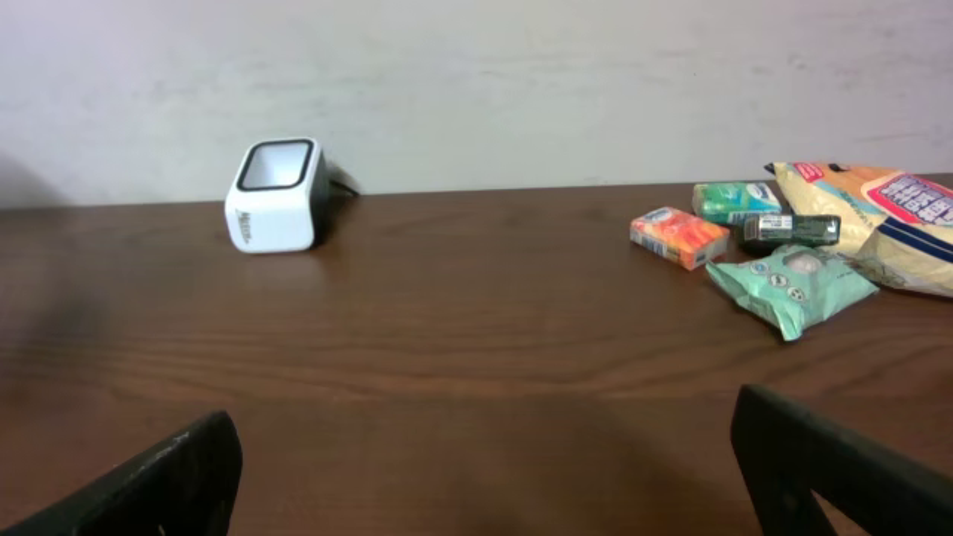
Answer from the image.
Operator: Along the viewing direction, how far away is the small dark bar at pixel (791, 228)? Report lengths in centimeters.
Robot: 40.4 centimeters.
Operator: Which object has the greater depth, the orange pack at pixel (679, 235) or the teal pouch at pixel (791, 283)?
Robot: The orange pack.
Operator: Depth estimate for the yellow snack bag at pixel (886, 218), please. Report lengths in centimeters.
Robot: 39.9 centimeters.
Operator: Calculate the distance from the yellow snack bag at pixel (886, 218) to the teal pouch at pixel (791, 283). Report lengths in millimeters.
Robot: 133 millimeters.
